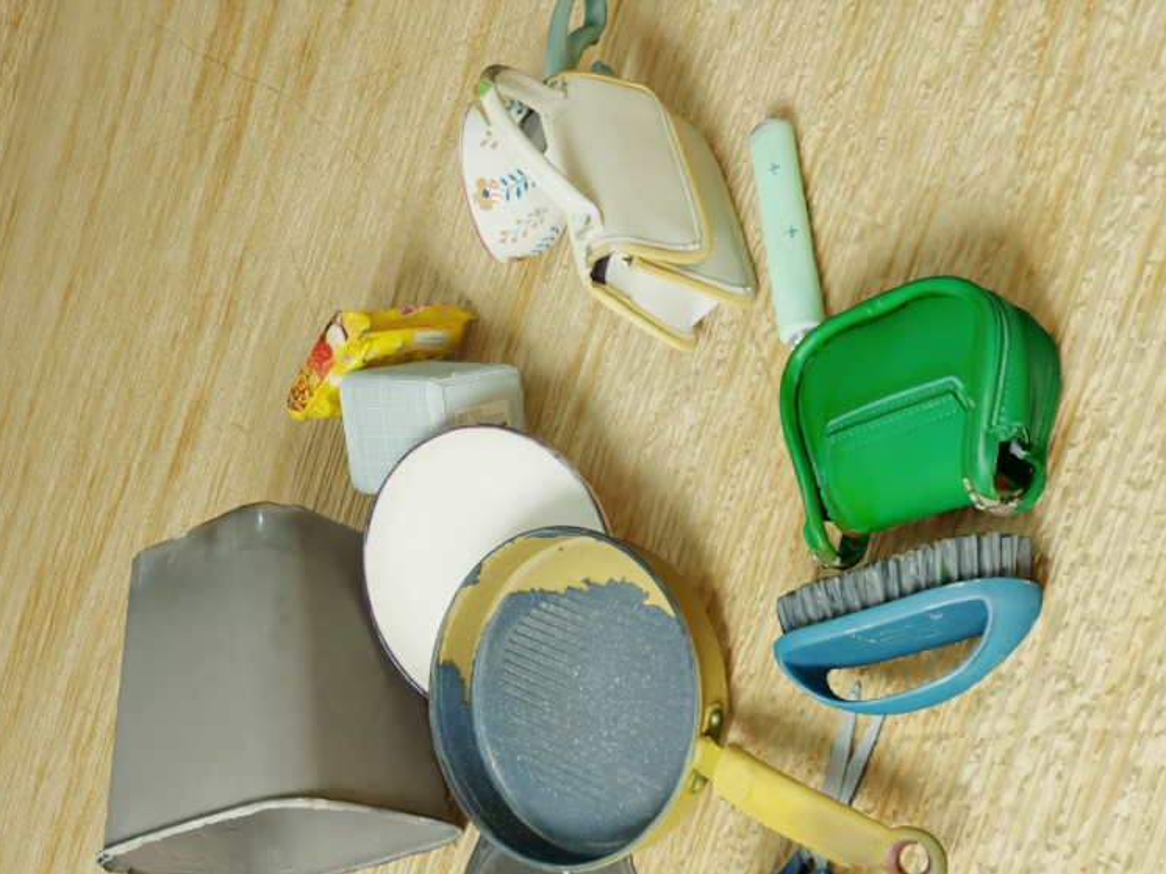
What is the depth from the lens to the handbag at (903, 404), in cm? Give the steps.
Opposite edges: (861, 302), (861, 561)
Actual span across the line of sight ≈ 12.3 cm
Apparent span = 561 - 302 = 259 px
Focal length ≈ 1430 px
Depth = focal length × actual span / apparent span = 1430 × 12.3 / 259 = 67.9 cm
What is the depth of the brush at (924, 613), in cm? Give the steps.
Opposite edges: (783, 672), (1040, 589)
Actual span across the line of sight ≈ 12.7 cm
Apparent span = √((1040 - 783)² + (672 - 589)²) = 270 px
Depth = focal length × actual span / apparent span = 1430 × 12.7 / 270 = 67.3 cm
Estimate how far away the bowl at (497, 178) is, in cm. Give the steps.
Opposite edges: (477, 102), (515, 259)
Actual span across the line of sight ≈ 11.2 cm
Apparent span = √((515 - 477)² + (259 - 102)²) = 162 px
Depth = focal length × actual span / apparent span = 1430 × 11.2 / 162 = 98.9 cm
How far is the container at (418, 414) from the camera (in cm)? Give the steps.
Opposite edges: (342, 427), (525, 427)
Actual span across the line of sight ≈ 12.9 cm
Apparent span = 525 - 342 = 183 px
Depth = focal length × actual span / apparent span = 1430 × 12.9 / 183 = 100.8 cm
